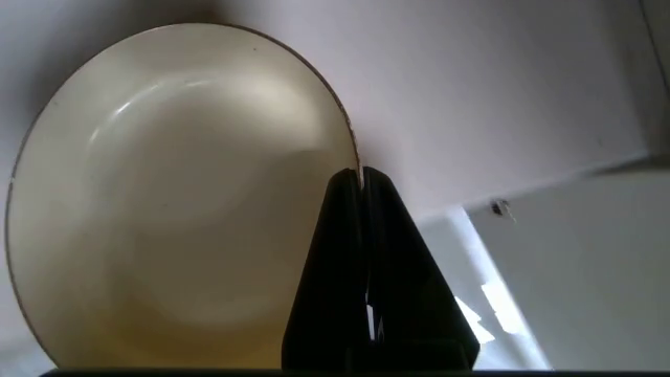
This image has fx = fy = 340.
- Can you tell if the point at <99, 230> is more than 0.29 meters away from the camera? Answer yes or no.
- No
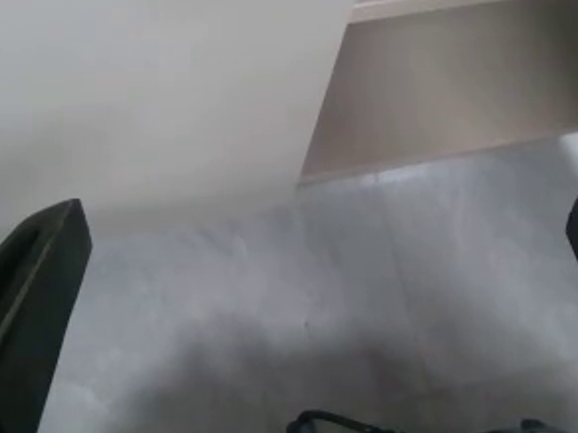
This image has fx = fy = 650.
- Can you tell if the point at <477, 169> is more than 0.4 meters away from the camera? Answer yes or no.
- Yes
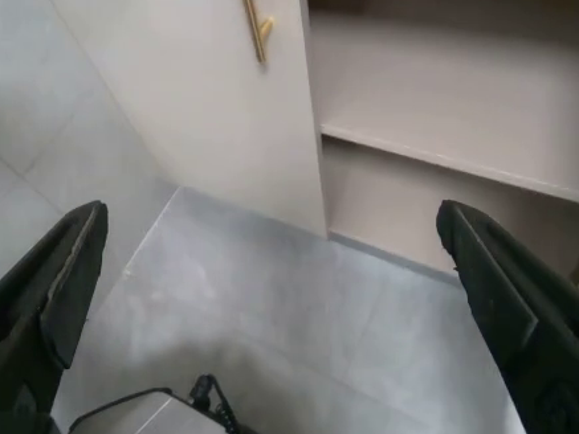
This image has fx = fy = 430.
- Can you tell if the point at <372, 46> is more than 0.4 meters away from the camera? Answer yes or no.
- Yes
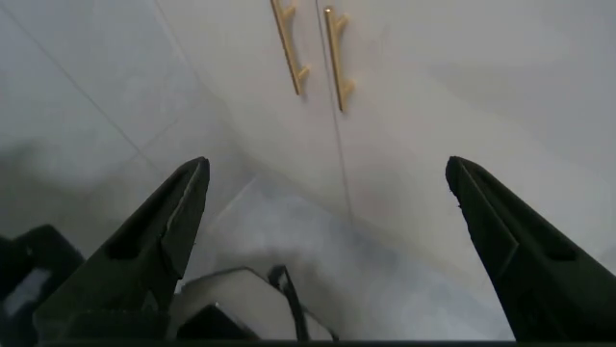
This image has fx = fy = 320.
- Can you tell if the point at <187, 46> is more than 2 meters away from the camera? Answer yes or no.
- No
